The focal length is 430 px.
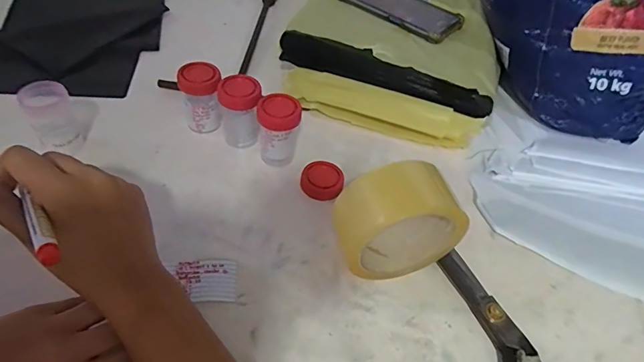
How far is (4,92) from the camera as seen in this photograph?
0.471 meters

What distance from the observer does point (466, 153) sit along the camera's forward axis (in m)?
0.501

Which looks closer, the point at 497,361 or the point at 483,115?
the point at 497,361

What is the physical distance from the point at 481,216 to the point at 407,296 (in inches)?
4.90

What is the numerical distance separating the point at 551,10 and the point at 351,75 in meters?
0.230

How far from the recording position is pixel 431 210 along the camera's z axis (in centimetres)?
31.0

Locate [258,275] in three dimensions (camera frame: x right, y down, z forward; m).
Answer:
(-0.055, 0.081, 0.366)

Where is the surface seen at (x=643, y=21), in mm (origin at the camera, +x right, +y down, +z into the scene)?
(346, -172, 461)

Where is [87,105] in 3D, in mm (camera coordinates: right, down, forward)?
(-266, -86, 485)

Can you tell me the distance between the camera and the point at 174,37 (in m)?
0.606

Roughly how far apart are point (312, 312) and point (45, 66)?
1.453 feet

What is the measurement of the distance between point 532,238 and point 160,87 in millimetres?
446

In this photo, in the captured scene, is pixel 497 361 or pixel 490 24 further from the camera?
pixel 490 24

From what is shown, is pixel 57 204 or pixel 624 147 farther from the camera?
pixel 624 147

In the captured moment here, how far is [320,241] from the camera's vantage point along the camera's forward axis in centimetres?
39.5

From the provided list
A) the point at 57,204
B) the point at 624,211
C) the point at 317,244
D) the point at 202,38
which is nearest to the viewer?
the point at 57,204

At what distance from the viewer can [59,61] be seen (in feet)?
1.718

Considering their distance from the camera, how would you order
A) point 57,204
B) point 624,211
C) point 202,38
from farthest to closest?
point 202,38 > point 624,211 > point 57,204

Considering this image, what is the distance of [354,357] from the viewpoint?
328mm

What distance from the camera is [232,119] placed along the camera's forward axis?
0.466 meters

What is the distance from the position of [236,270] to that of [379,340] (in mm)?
132

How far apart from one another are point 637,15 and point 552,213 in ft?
0.754

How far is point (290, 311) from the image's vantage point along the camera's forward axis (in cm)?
34.5
